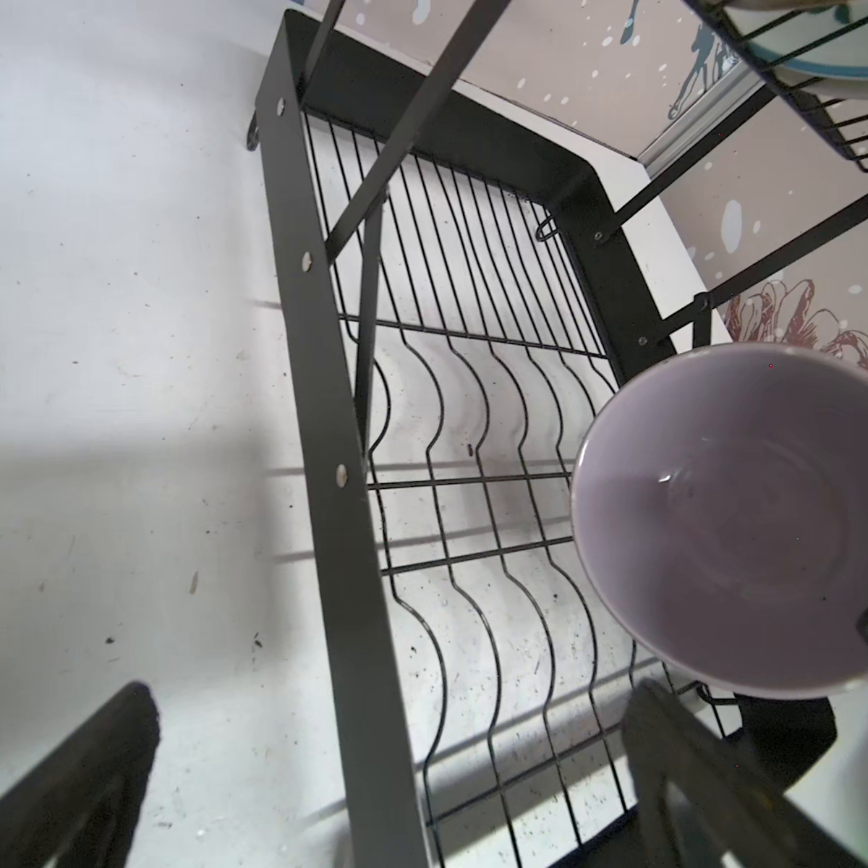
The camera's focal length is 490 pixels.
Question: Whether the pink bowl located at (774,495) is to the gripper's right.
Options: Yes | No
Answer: Yes

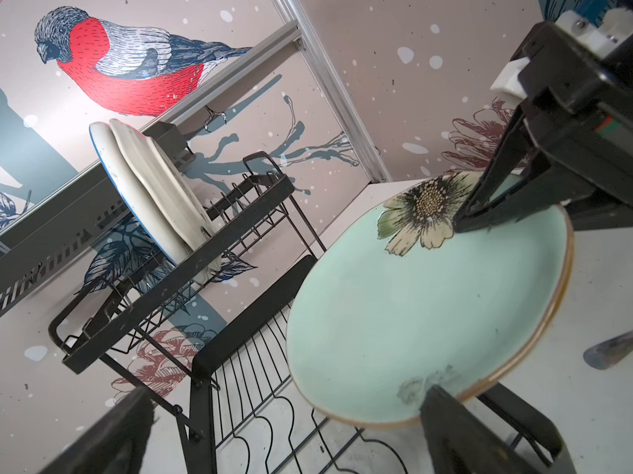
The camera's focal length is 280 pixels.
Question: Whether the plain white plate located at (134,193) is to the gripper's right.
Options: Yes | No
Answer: No

